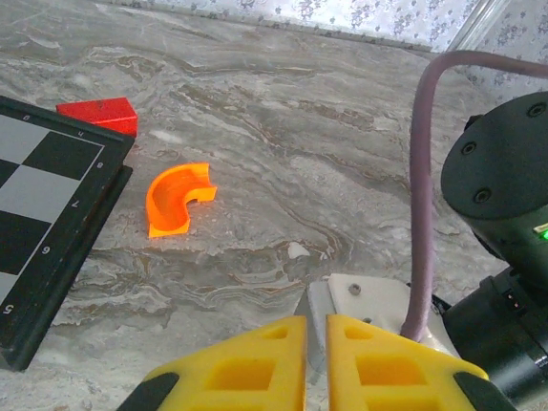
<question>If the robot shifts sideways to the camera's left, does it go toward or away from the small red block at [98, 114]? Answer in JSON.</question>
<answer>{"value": "toward"}</answer>
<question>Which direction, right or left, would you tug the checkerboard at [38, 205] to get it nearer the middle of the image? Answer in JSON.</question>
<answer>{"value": "right"}</answer>
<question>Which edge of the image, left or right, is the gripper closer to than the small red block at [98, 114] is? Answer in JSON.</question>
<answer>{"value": "right"}</answer>
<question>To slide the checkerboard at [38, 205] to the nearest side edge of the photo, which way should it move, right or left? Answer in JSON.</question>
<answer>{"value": "left"}</answer>
